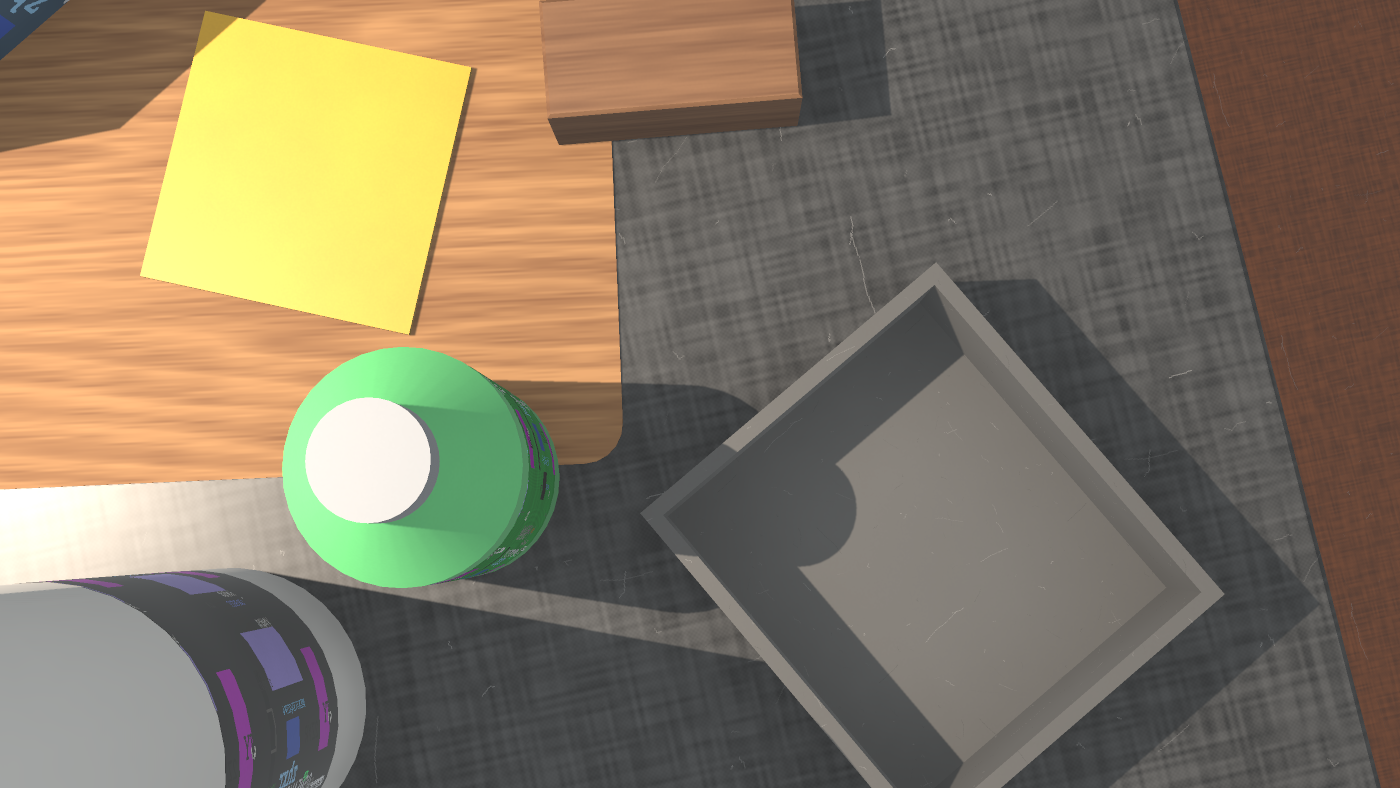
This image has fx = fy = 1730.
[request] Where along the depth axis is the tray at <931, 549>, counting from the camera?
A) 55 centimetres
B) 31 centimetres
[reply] A
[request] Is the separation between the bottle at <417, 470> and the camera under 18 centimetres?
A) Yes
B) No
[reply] B
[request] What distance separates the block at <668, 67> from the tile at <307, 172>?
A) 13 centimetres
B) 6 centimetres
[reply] A
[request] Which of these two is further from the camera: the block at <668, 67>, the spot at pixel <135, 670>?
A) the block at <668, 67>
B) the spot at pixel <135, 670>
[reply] A
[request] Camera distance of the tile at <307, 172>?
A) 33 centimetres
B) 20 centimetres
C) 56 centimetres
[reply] C
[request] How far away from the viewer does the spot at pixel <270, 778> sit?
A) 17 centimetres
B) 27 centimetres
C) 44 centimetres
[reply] C
